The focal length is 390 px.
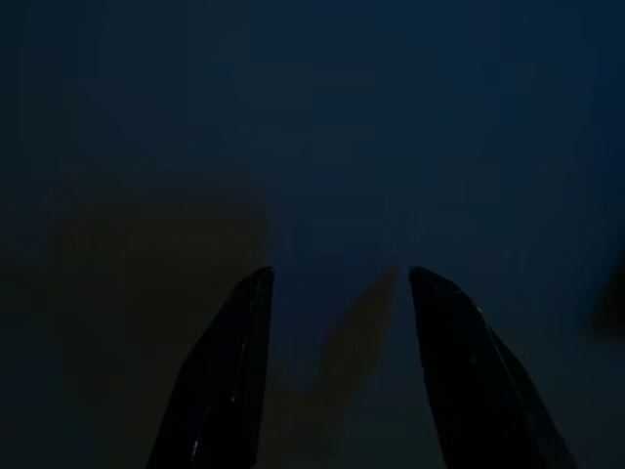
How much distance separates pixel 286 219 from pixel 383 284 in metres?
0.04

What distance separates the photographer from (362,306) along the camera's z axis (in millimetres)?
117

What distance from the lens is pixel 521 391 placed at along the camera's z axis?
0.07 metres

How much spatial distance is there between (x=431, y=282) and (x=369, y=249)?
0.083 ft

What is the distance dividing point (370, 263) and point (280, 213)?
0.097 feet

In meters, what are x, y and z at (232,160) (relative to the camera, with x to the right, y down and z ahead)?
(-0.021, -0.020, 0.105)

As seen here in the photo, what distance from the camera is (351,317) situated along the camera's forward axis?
0.12 metres

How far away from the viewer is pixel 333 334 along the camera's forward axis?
11.9cm

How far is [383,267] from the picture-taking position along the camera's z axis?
0.375 ft

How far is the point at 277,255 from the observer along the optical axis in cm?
11.1

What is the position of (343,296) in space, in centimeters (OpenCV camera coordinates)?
(0.9, 1.8, 11.6)

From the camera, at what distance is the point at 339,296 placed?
0.12 m

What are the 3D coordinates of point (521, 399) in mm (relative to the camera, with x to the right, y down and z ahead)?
(34, 27, 63)

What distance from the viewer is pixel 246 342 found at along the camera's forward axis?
74mm

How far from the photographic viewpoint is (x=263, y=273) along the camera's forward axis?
11.3cm
